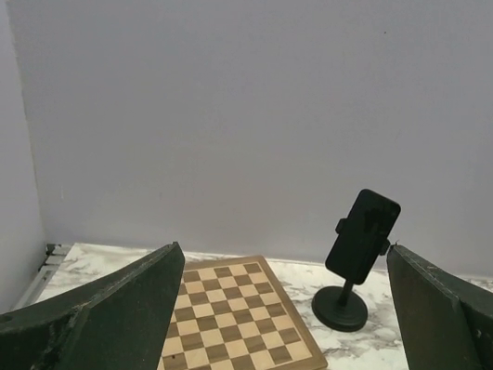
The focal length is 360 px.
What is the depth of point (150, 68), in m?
0.59
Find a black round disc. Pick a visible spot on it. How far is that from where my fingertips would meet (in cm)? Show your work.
Where the fingertips would meet: pixel (283, 255), depth ≈ 14.9 cm
Black round disc: pixel (343, 318), depth ≈ 68.0 cm
Forward = object depth - fingertip depth = 68.0 - 14.9 = 53.1 cm
Right of the fingertips ≈ 8.9 cm
Down from the fingertips ≈ 18.6 cm
Total distance = sqrt(forward^2 + right^2 + down^2) = sqrt(53.1^2 + 8.9^2 + 18.6^2) = 57.0 cm
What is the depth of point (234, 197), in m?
0.73
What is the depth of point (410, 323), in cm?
12.1
